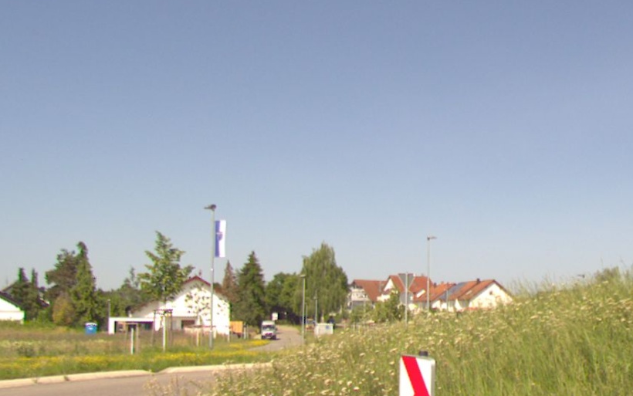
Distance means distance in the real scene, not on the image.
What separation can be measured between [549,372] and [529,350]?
0.47 meters

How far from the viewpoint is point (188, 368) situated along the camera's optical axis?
25.2 meters

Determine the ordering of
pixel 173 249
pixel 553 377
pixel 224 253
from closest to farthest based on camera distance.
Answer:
pixel 553 377
pixel 173 249
pixel 224 253

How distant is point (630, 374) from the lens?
17.7 ft

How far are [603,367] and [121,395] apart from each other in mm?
13837

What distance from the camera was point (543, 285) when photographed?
1032 cm

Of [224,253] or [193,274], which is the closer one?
[193,274]

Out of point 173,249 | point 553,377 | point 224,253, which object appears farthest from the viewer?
point 224,253

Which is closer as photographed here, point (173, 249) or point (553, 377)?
point (553, 377)

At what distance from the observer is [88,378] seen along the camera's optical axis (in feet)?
72.7

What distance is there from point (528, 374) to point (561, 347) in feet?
1.74

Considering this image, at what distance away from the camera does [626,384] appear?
5.17 metres

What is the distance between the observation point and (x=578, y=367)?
551 cm

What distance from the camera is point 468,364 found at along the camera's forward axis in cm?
713

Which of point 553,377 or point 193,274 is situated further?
point 193,274

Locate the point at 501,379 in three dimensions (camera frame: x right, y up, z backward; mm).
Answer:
(1387, -1317, -5573)

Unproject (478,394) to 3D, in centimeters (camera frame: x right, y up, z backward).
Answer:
(140, -164, -639)

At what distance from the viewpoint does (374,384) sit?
8.09 m

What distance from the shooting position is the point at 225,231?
3305 cm

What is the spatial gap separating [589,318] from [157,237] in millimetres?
23859

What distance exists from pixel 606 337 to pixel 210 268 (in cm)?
2733

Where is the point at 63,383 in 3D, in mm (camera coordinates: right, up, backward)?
(-6459, -4715, -20726)

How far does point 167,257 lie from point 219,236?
12.3 feet
